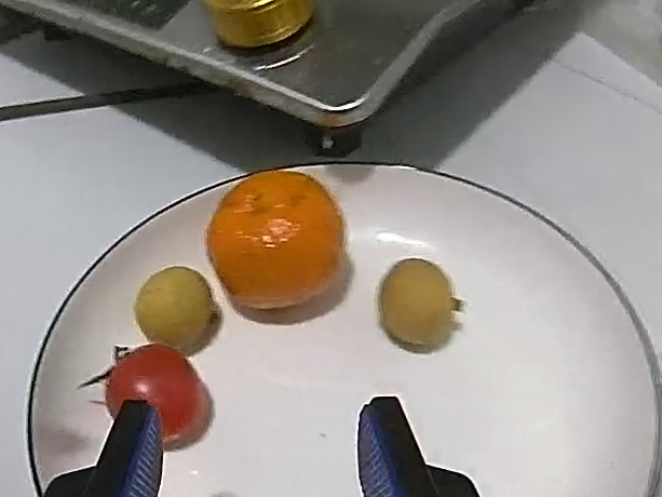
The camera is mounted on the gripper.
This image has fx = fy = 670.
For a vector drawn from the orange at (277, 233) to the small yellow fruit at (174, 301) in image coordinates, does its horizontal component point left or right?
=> left
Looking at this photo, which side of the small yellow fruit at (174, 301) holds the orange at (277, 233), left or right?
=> right
